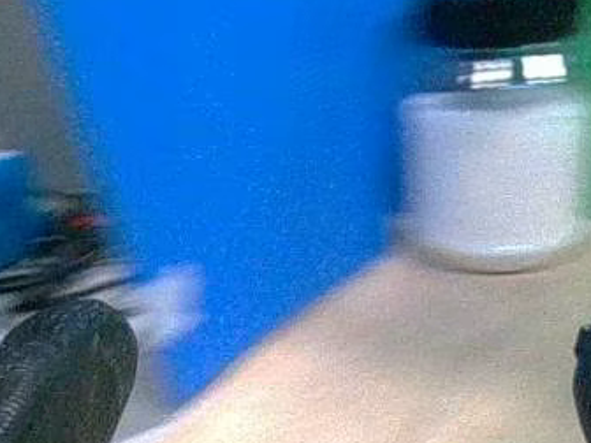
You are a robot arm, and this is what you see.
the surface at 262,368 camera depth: 36.2 centimetres
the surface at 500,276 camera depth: 43.0 centimetres
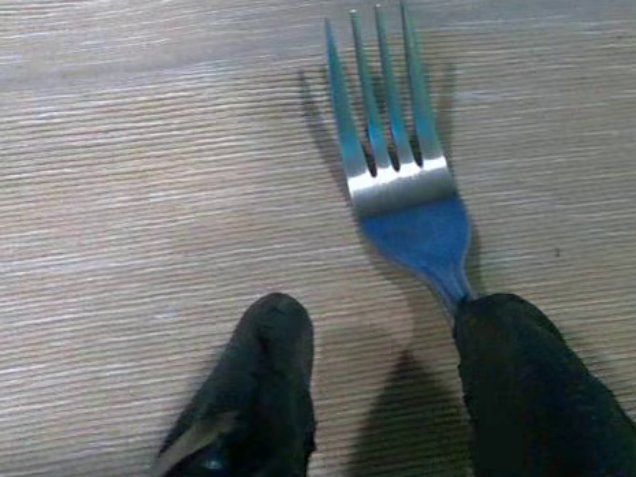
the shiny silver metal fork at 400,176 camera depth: 13.7 centimetres
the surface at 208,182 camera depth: 14.5 centimetres
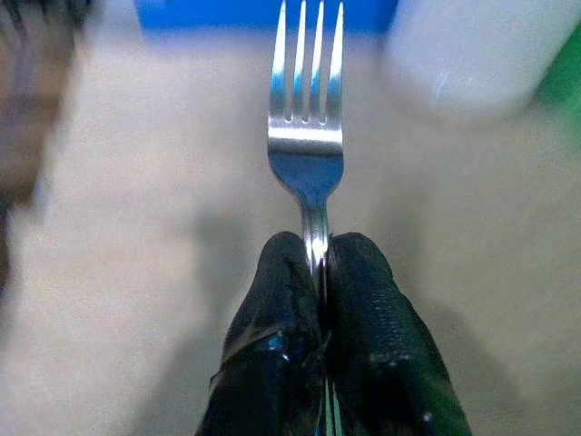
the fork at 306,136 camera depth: 12.2 centimetres
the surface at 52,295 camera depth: 17.5 centimetres
